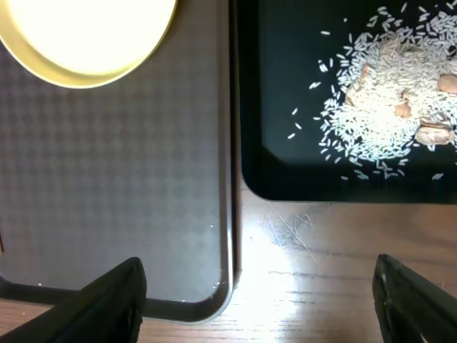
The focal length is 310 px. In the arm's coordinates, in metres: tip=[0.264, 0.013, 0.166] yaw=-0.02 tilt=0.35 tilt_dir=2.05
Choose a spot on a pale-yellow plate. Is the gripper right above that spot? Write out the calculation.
Pale-yellow plate: pixel (79, 41)
Where the gripper would land: (288, 189)
Error right in the picture ≈ -0.192 m
Error up in the picture ≈ 0.127 m
Picture right, in the arm's axes = (cos(yaw), sin(yaw)) = (cos(-0.02), sin(-0.02)) = (1.000, -0.020)
Picture up, in the arm's axes = (-sin(yaw), cos(yaw)) = (0.020, 1.000)
Move = error right × picture right + error up × picture up = -0.192 × (1.000, -0.020) + 0.127 × (0.020, 1.000) = (-0.189, 0.131) m
Goal = tip + move = (0.264, 0.013) + (-0.189, 0.131) = (0.075, 0.144) m
Distance to move = √((-0.189)² + 0.131²) = 0.230 m
Lined up (within 0.02 m)? 0.230 ≥ 0.02, so no
